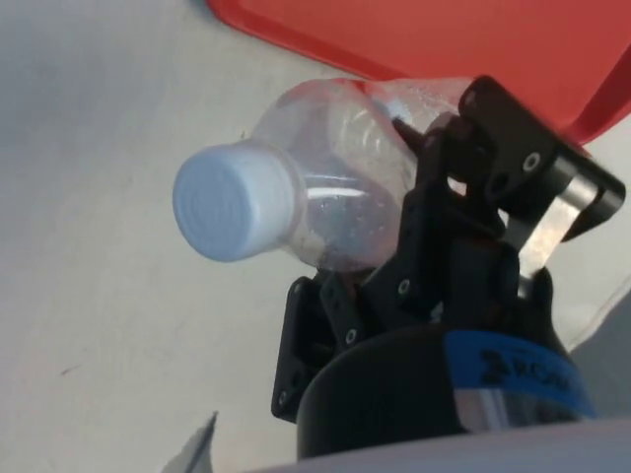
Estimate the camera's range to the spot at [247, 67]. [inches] 15.1 inches
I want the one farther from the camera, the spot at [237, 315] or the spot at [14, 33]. the spot at [237, 315]
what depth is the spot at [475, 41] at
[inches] 16.8 inches
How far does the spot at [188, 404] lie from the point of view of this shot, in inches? 22.6 inches
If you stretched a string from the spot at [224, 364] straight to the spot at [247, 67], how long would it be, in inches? 11.2 inches
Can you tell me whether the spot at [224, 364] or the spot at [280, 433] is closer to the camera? the spot at [224, 364]
